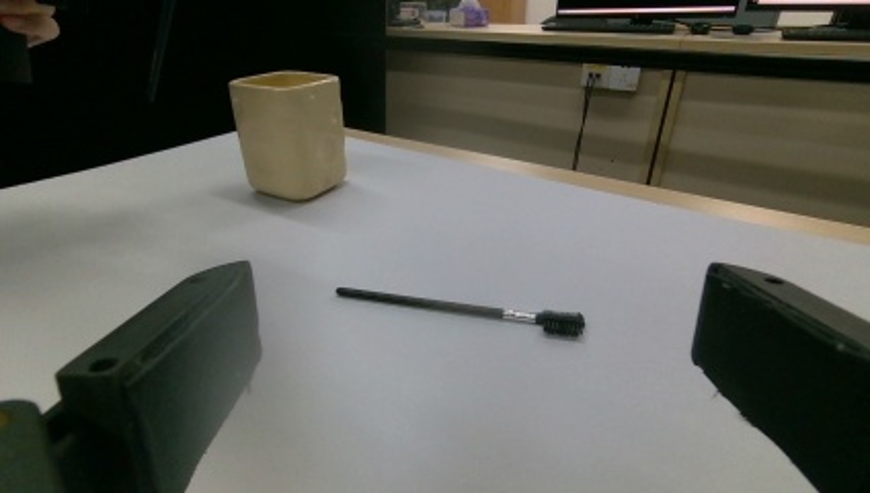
Q: If the black brush near (462, 309) were in the middle of the frame, which direction, right or left, would the camera turn to put the cup near (288, 132) there instead?
A: left
Q: On a slide of this picture viewed from its reverse side, which way from the black brush near (462, 309) is the cup near (288, 132), left or right?
A: right
